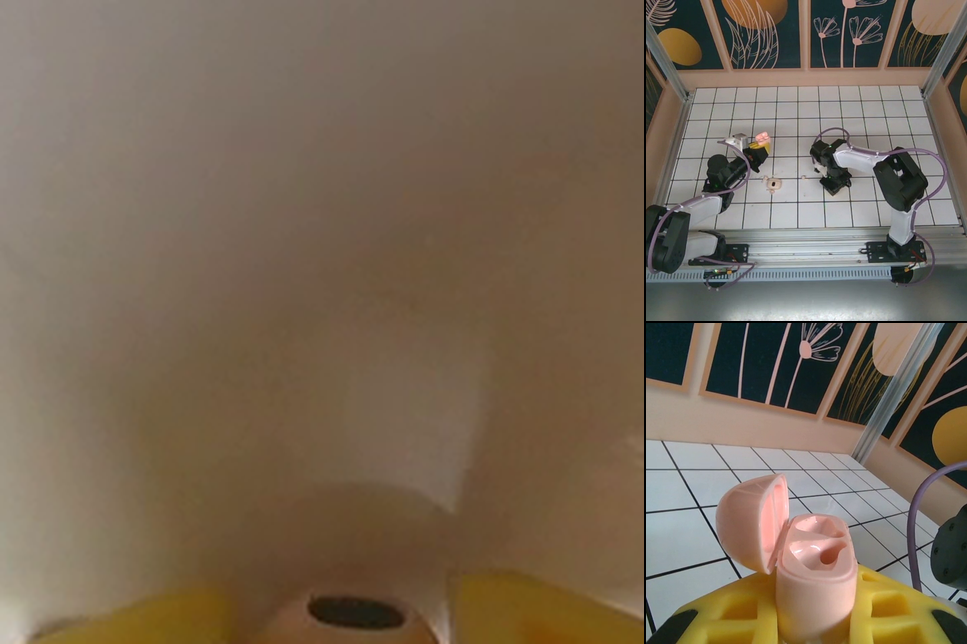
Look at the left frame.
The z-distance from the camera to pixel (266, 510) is 94 mm.
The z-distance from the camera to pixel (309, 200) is 77 mm.
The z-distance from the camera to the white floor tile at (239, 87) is 72 mm.
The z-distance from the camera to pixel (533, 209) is 78 mm.
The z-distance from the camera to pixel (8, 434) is 89 mm.
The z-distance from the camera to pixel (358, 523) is 95 mm.
